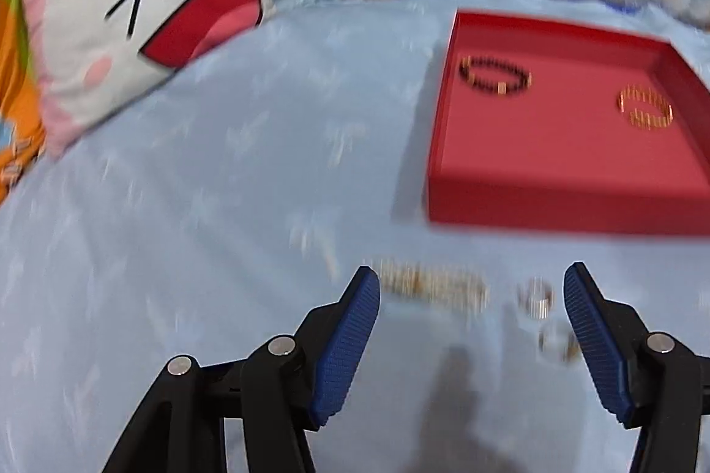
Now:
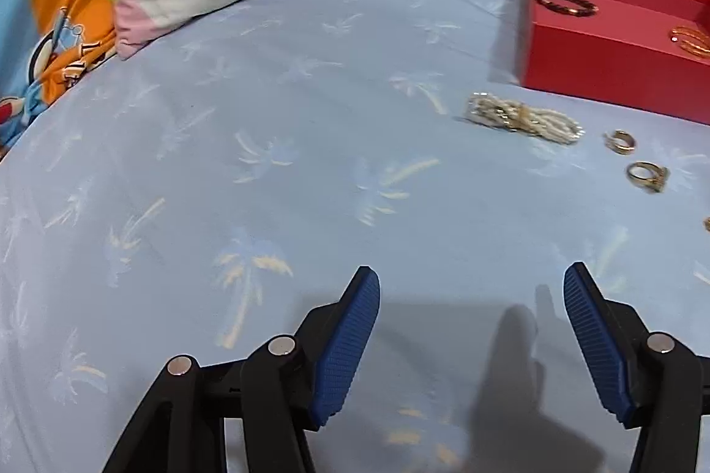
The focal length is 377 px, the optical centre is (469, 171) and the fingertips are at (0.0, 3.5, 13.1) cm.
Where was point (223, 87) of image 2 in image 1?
[135, 226]
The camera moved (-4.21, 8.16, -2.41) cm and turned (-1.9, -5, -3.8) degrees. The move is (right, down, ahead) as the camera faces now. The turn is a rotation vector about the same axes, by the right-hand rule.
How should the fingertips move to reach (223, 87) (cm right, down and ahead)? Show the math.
In image 1: (135, 226)
Lens distortion: too large to triangulate
Depth by eye ≈ 23.5 cm
Right of the camera ≈ -18.6 cm
Down from the camera ≈ -6.4 cm
From the fingertips = (right, down, depth) − fingertips = (-18.6, -6.4, 23.5) − (0.0, 3.5, 13.1) = (-18.6, -9.9, 10.4) cm
Would closing now pinch that exact spot? no
